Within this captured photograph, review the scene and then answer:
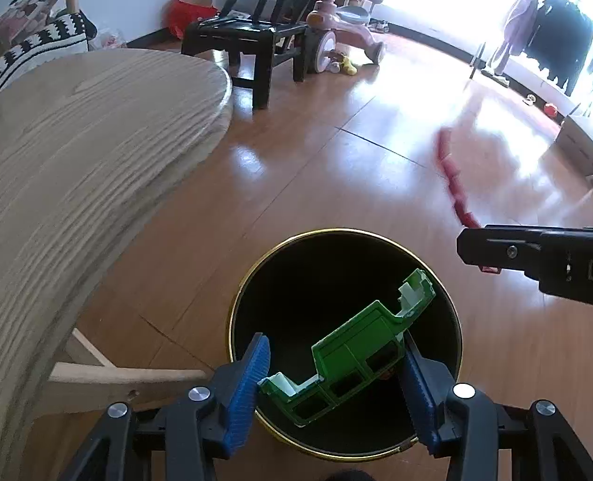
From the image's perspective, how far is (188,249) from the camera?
59.2 centimetres

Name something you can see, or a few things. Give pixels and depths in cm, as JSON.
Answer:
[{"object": "plastic scrap", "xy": [351, 355], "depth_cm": 8.9}]

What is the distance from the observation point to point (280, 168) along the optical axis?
0.765m

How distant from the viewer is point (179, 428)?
0.058 m

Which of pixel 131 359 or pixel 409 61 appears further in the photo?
pixel 409 61

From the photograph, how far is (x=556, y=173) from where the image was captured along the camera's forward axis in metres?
1.095

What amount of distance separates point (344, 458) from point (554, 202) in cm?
137.6

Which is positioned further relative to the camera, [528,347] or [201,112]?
[528,347]

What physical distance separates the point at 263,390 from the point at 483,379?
23.62 inches

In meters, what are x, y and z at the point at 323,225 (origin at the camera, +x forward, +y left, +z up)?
(0.660, -0.061, 0.034)

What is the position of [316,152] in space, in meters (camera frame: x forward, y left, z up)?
(0.822, -0.054, 0.260)

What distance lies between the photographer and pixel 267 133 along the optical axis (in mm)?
858

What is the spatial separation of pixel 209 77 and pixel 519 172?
1332mm

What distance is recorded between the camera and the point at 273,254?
0.299 metres

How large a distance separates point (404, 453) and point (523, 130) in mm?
1923

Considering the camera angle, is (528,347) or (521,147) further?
(521,147)

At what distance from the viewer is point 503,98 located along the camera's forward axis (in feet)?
5.488

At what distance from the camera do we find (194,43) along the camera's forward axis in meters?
0.864
